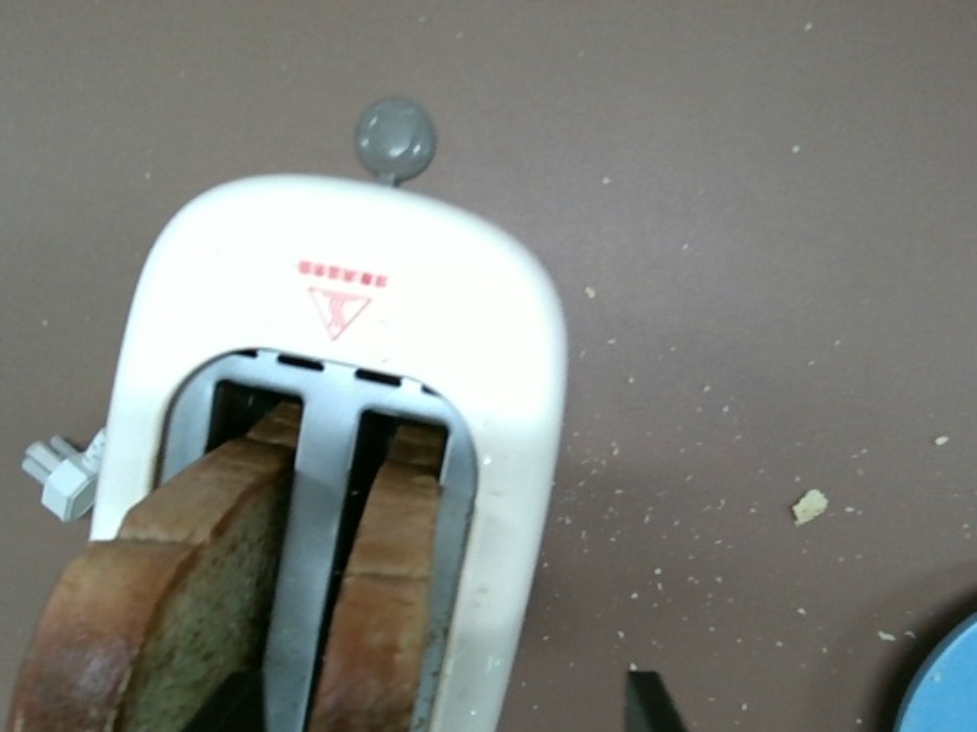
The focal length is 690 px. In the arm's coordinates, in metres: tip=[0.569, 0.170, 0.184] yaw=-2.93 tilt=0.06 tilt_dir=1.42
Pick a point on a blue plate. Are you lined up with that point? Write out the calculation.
Blue plate: pixel (972, 725)
Spot straight below the gripper: (453, 639)
Offset right in the image ≈ 0.260 m
Offset up in the image ≈ -0.124 m
Image right, in the arm's axes = (cos(yaw), sin(yaw)) = (cos(-2.93), sin(-2.93)) = (-0.978, -0.210)
Image up, in the arm's axes = (-sin(yaw), cos(yaw)) = (0.210, -0.978)
Move = offset right × image right + offset up × image up = 0.260 × (-0.978, -0.210) + (-0.124) × (0.210, -0.978) = (-0.280, 0.067) m
Goal = tip + move = (0.569, 0.170) + (-0.280, 0.067) = (0.289, 0.237) m
Length of the move = √((-0.280)² + 0.067²) = 0.288 m
Lined up (within 0.02 m)? 0.288 ≥ 0.02, so no
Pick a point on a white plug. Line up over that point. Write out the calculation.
White plug: pixel (66, 470)
Spot straight below the gripper: (453, 639)
Offset right in the image ≈ -0.193 m
Offset up in the image ≈ 0.024 m
Image right, in the arm's axes = (cos(yaw), sin(yaw)) = (cos(-2.93), sin(-2.93)) = (-0.978, -0.210)
Image up, in the arm's axes = (-sin(yaw), cos(yaw)) = (0.210, -0.978)
Move = offset right × image right + offset up × image up = -0.193 × (-0.978, -0.210) + 0.024 × (0.210, -0.978) = (0.194, 0.017) m
Goal = tip + move = (0.569, 0.170) + (0.194, 0.017) = (0.763, 0.187) m
Length of the move = √(0.194² + 0.017²) = 0.195 m
Lined up before moving (within 0.02 m)? 0.195 ≥ 0.02, so no
